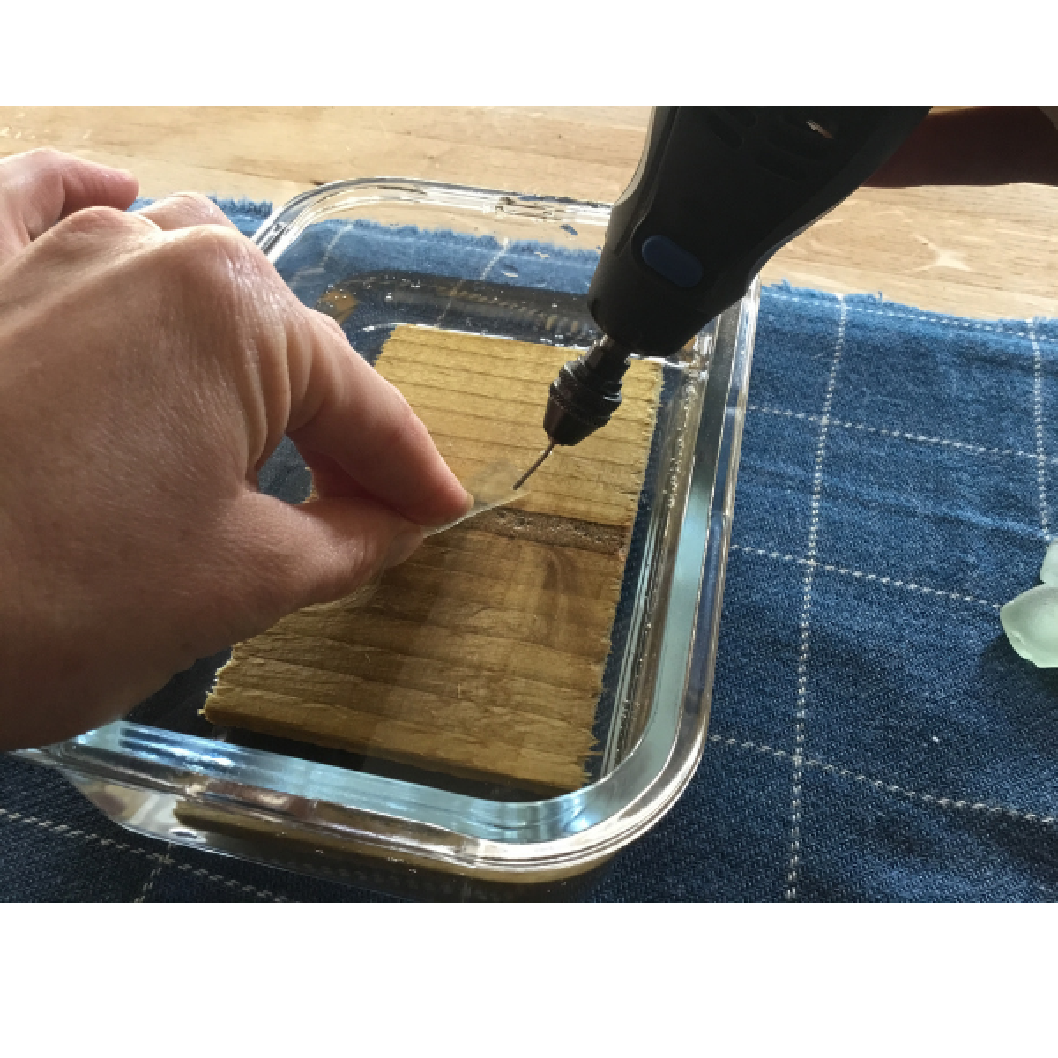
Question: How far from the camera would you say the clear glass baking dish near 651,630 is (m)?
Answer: 0.326 m.

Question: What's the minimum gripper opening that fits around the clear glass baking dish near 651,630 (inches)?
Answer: 4.9 in.

